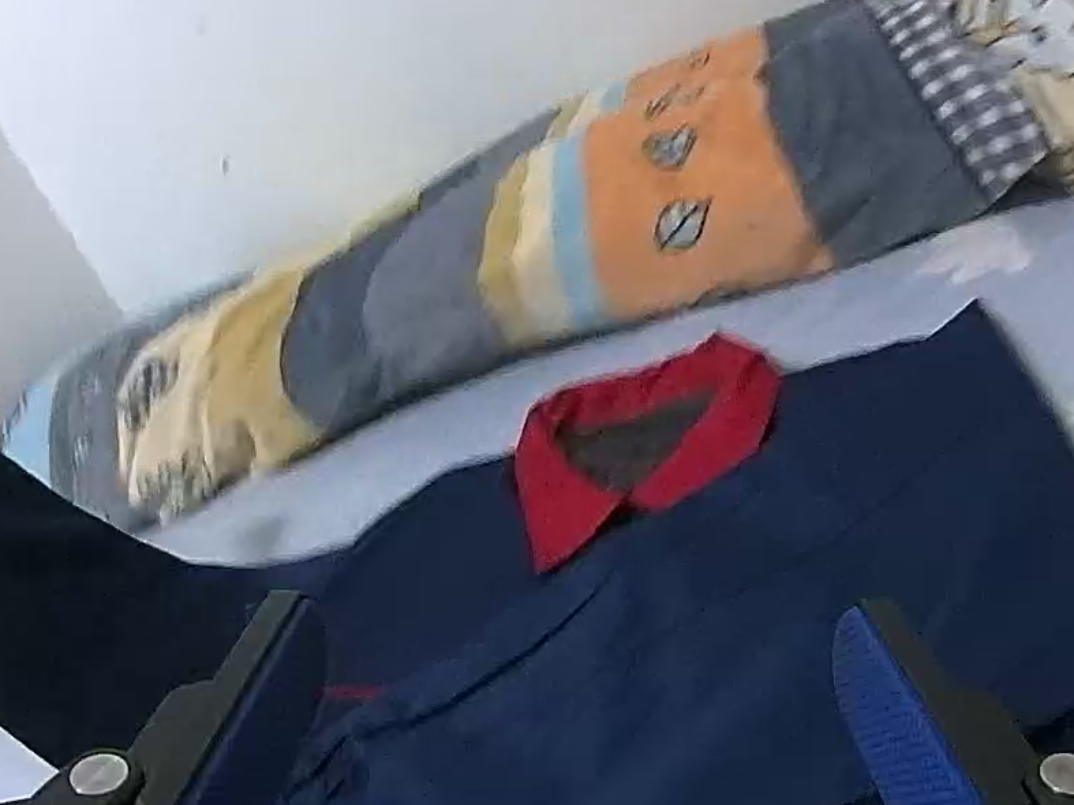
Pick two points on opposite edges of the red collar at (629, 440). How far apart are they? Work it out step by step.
Physical size ≈ 17.8 cm
Endpoints: (517, 501), (773, 363)
Apparent size = √((773 - 517)² + (501 - 363)²) = 291 px
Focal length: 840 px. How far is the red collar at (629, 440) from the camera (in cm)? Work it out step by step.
Distance = focal length · physical size / apparent size = 840 · 17.8 / 291 = 51.4 cm
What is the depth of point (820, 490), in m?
0.399
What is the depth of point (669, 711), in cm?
32.0
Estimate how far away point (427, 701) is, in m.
0.396
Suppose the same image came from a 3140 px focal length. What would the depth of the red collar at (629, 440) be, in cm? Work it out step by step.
Distance = focal length · physical size / apparent size = 3140 · 17.8 / 291 = 192.1 cm
